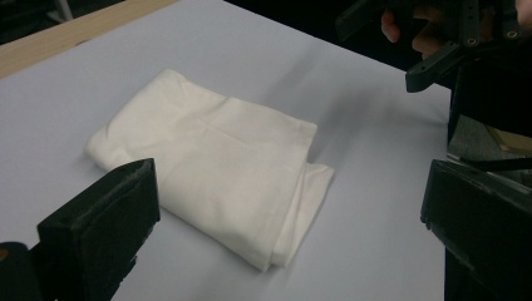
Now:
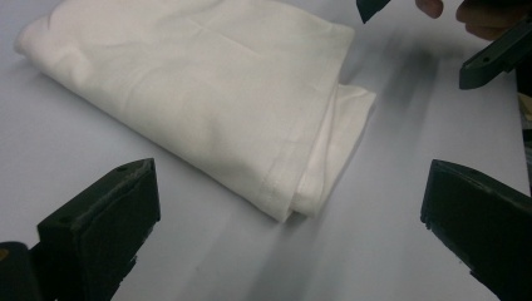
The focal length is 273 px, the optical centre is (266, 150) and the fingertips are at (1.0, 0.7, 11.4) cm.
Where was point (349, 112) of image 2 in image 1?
[313, 185]
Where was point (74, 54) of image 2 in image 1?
[123, 155]
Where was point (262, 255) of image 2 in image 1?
[251, 295]
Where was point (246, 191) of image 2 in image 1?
[240, 251]
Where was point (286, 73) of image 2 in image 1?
[268, 160]
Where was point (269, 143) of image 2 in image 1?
[255, 217]
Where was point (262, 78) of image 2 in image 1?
[251, 165]
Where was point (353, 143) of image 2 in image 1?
[315, 210]
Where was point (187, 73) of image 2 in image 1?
[199, 165]
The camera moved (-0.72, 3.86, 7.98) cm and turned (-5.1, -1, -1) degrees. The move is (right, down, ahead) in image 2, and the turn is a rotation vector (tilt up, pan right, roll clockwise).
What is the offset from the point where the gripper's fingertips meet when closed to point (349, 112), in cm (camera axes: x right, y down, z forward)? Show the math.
Same point in image 1: (313, 185)
Lens distortion: small
Without the rotation = (313, 185) rotated by (5.1, 1, 1) degrees = (317, 161)
Shift in y = 161 − 112 = 49 px
Pixels from centre = 161 − 150 = 11 px
Depth = (focal length × move down − pixels from centre × move ahead) ÷ shift = (273 × 3.86 − 11 × 7.98) ÷ 49 = (1053.78 − 87.78) ÷ 49 = 966 ÷ 49 = 19.7 cm
Right of the camera = (x − centre x) × depth ÷ focal length = (349 − 266) × 19.7 ÷ 273 = 6.0 cm
Down from the camera = (y − centre y) × depth ÷ focal length = (112 − 150) × 19.7 ÷ 273 = -2.7 cm
Offset = (right, down, depth) − fingertips = (6.0, -2.7, 19.7) − (1.0, 0.7, 11.4) = (5.0, -3.4, 8.3) cm
Between the fingers? no
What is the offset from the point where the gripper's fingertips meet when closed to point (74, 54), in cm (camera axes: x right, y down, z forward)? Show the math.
Same point in image 1: (123, 155)
Lens distortion: small
Without the rotation = (123, 155) rotated by (5.1, 1, 1) degrees = (129, 128)
Shift in y = 128 − 54 = 74 px
Pixels from centre = 128 − 150 = -22 px
Depth = (focal length × move down − pixels from centre × move ahead) ÷ shift = (273 × 3.86 − (-22) × 7.98) ÷ 74 = (1053.78 − (-175.56)) ÷ 74 = 1229.34 ÷ 74 = 16.6 cm
Right of the camera = (x − centre x) × depth ÷ focal length = (74 − 266) × 16.6 ÷ 273 = -11.7 cm
Down from the camera = (y − centre y) × depth ÷ focal length = (54 − 150) × 16.6 ÷ 273 = -5.8 cm
Offset = (right, down, depth) − fingertips = (-11.7, -5.8, 16.6) − (1.0, 0.7, 11.4) = (-12.7, -6.5, 5.2) cm
Between the fingers? no
